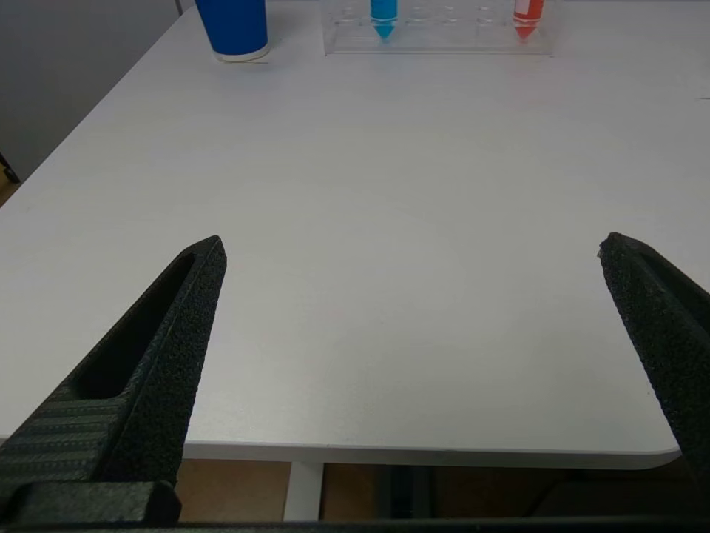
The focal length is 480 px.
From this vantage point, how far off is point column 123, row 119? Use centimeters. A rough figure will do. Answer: 46 cm
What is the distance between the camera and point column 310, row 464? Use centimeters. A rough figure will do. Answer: 27 cm
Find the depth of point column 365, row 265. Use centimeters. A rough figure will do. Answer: 32 cm
